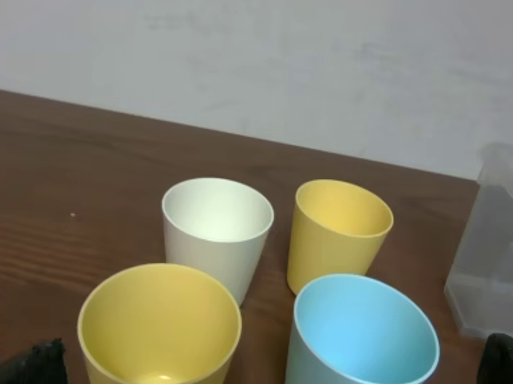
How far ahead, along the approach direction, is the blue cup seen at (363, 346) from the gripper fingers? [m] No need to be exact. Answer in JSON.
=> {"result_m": 0.13}
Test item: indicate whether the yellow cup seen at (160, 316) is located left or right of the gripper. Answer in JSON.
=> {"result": "left"}
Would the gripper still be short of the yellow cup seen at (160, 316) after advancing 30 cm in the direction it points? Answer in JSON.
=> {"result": false}
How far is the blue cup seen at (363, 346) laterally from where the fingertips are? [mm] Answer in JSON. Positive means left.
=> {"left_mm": -63}
